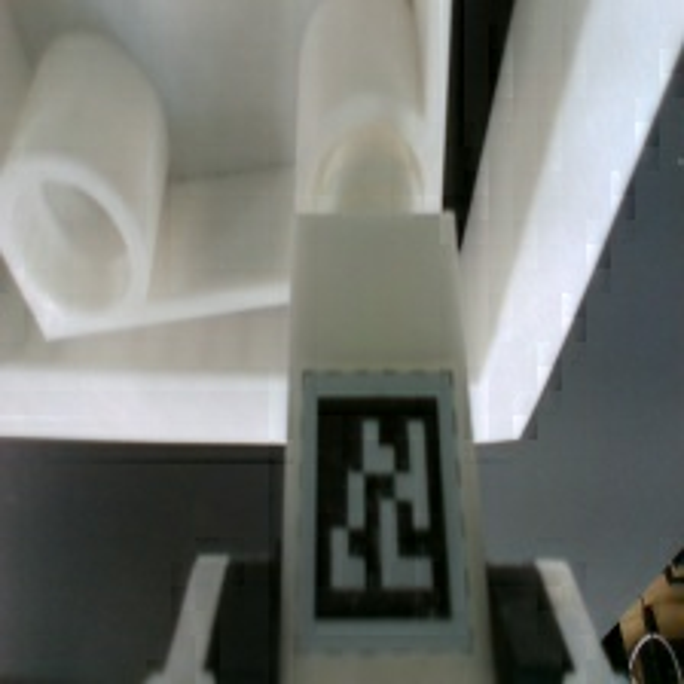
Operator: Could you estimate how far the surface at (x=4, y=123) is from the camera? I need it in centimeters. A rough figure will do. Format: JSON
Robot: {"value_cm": 11}
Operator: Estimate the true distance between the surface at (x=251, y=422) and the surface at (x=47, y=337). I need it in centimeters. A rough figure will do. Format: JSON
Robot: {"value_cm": 5}
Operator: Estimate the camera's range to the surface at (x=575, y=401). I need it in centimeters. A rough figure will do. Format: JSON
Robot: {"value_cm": 20}
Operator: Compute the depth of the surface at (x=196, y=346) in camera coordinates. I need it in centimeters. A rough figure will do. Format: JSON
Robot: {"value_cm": 14}
